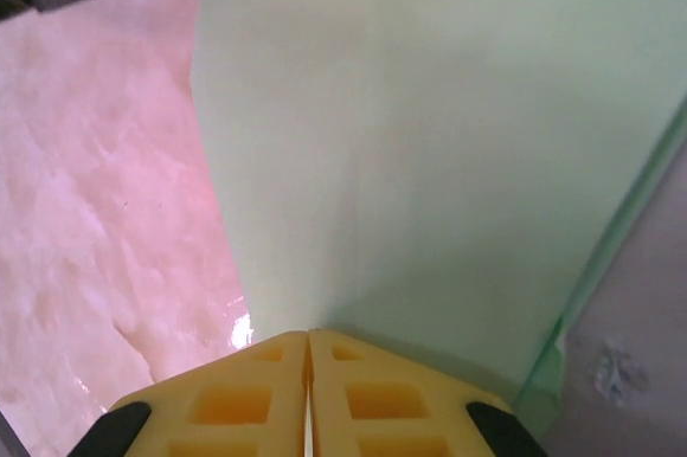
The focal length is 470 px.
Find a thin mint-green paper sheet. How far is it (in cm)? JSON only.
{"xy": [441, 72], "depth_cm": 7.6}
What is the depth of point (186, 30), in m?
0.112
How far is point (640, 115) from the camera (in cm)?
6.1
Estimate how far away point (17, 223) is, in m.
0.176
